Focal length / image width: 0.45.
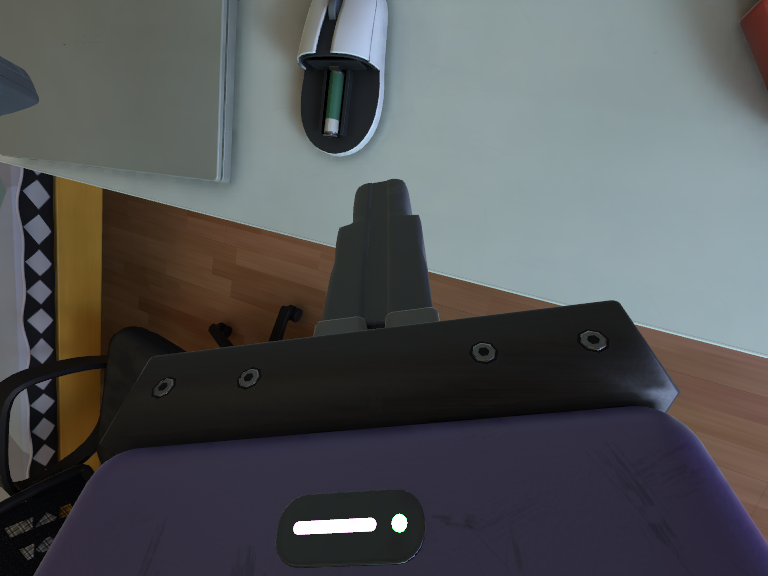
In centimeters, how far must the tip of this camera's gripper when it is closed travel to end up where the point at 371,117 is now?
15.6

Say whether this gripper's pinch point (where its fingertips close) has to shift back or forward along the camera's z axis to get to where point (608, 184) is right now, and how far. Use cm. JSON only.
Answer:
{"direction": "forward", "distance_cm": 8.2}

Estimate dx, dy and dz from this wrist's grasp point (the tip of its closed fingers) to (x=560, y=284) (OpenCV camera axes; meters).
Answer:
(0.123, 0.030, 0.101)

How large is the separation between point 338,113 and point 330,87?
0.019 meters

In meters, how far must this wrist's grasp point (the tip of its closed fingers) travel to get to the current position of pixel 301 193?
0.189

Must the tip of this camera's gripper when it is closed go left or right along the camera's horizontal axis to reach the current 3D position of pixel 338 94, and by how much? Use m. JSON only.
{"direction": "left", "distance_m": 0.036}

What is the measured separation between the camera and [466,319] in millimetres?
68

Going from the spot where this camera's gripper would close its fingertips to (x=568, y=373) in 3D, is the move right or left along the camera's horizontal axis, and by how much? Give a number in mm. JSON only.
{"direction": "right", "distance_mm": 28}

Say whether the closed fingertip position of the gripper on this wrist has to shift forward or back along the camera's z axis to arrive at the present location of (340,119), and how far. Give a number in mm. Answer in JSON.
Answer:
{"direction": "forward", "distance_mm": 131}

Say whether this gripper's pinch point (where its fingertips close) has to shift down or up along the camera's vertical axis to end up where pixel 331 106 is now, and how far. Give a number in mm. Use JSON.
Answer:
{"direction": "up", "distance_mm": 106}

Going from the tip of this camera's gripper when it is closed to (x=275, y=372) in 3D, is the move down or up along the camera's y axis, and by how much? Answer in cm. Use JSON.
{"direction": "down", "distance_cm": 4.8}

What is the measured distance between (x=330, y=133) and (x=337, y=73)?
4.2 centimetres

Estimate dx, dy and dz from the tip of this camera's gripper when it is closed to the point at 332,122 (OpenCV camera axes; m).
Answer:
(-0.041, -0.095, 0.124)

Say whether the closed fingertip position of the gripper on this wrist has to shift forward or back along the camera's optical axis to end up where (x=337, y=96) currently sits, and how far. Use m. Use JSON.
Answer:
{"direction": "forward", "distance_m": 0.121}

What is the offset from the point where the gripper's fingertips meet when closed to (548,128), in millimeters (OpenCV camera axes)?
(109, -75, 90)

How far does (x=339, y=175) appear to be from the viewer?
30.1cm

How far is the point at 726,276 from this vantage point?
0.217 meters

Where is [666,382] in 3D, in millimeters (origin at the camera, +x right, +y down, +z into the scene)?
(41, 14, 52)

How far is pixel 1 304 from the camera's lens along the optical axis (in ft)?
3.244
